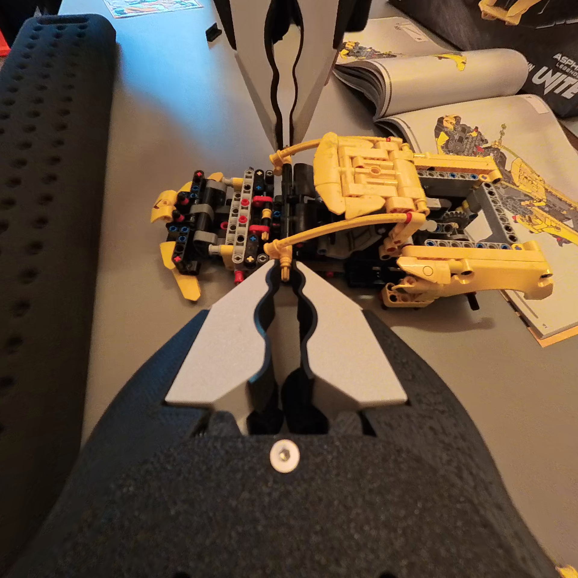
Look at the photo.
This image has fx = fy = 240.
Between the open instruction booklet at (488,131) and pixel (20,371), how far is it?
Options: 60.1 inches | 16.7 inches | 31.7 inches | 8.8 inches
16.7 inches

how far is pixel (27,400) from the lego car at (359,212) in real life
Options: 7.7 inches | 3.7 inches
7.7 inches

From where the camera sits, does the lego car at (359,212) lie nearer than the open instruction booklet at (488,131)?
Options: No | Yes
Yes

Which one is more in the foreground, pixel (27,400) or pixel (229,66)?
Options: pixel (27,400) | pixel (229,66)
pixel (27,400)

I want to know how far pixel (576,194) is from pixel (31,13).
Options: 53.0 inches | 36.8 inches | 17.7 inches | 25.6 inches
53.0 inches

What's the as-the-crow-flies distance from pixel (26,392) to pixel (273,96)?
Options: 2.0 inches | 4.2 inches | 8.9 inches
8.9 inches

